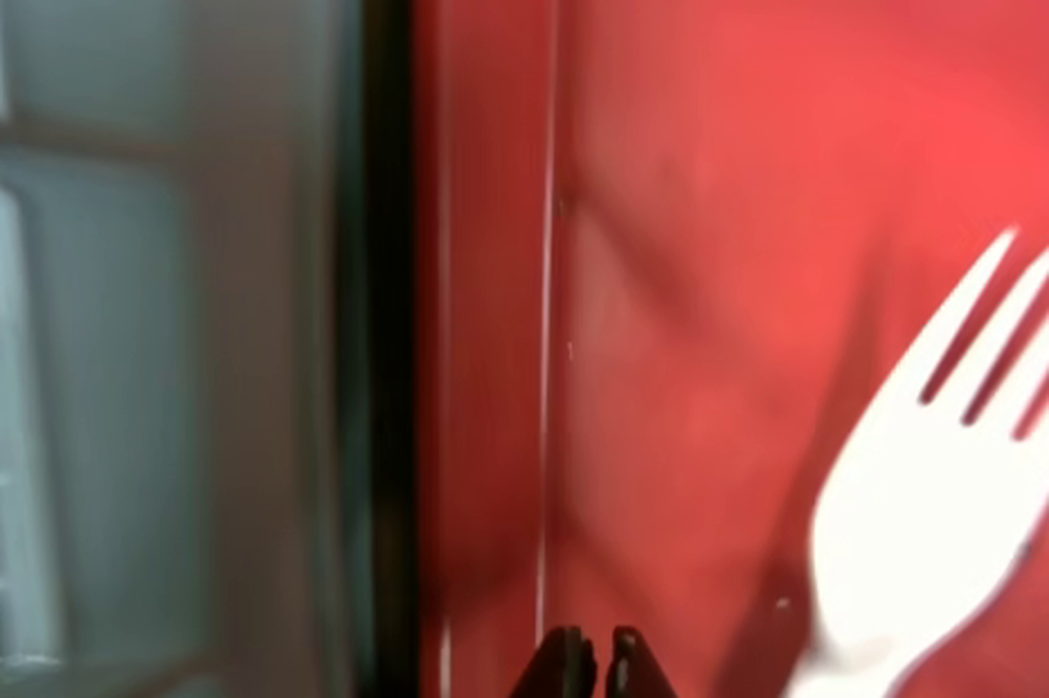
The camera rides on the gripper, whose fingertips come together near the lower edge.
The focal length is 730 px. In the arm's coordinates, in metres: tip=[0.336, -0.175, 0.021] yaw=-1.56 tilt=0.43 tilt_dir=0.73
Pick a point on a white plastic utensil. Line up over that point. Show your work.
White plastic utensil: at (937, 494)
Where the gripper would land: (633, 602)
Gap right in the image ≈ 0.043 m
Gap up in the image ≈ 0.022 m
Image right, in the arm's axes = (cos(yaw), sin(yaw)) = (cos(-1.56), sin(-1.56)) = (0.011, -1.000)
Image up, in the arm's axes = (-sin(yaw), cos(yaw)) = (1.000, 0.011)
Move = gap right × image right + gap up × image up = 0.043 × (0.011, -1.000) + 0.022 × (1.000, 0.011) = (0.022, -0.043) m
Goal = tip + move = (0.336, -0.175) + (0.022, -0.043) = (0.358, -0.218) m
Length of the move = √(0.022² + (-0.043)²) = 0.048 m
Lined up before the move (within 0.02 m)? 0.048 ≥ 0.02, so no
